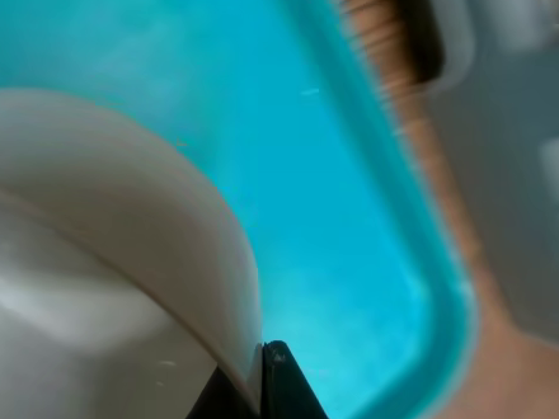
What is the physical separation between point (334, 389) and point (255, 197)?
102 mm

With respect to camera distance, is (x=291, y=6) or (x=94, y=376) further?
(x=291, y=6)

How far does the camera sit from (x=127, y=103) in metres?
0.155

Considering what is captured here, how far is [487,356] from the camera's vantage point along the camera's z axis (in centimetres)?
23.7

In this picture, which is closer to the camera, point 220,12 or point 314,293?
point 220,12

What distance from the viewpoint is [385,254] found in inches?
8.00

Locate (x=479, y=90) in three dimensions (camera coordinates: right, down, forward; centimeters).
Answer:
(9.0, -5.4, 19.1)

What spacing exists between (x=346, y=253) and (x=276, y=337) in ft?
0.165

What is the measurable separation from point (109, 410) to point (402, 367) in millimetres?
145

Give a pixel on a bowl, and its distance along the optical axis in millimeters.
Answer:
(43,263), 128 millimeters

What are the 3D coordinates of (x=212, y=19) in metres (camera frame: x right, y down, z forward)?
(-0.027, -0.076, 0.164)

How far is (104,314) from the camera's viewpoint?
135 mm

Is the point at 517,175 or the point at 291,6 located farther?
the point at 517,175

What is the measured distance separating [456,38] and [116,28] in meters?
0.143

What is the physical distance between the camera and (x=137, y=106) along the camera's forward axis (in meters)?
0.157

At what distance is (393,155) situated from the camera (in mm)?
189

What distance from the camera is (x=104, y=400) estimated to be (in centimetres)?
12.9

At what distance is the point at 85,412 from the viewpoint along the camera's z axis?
0.127 m
